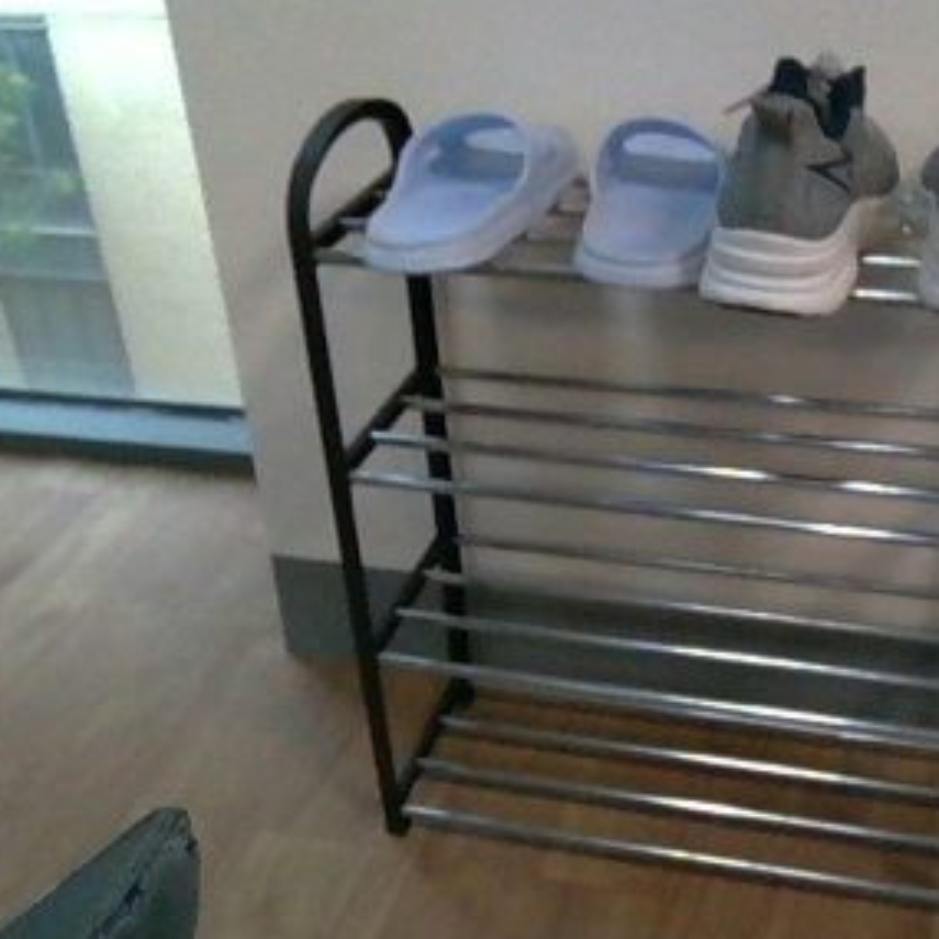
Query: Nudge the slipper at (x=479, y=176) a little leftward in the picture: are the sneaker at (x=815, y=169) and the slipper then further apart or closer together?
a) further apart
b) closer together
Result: a
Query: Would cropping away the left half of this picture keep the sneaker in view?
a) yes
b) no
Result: a
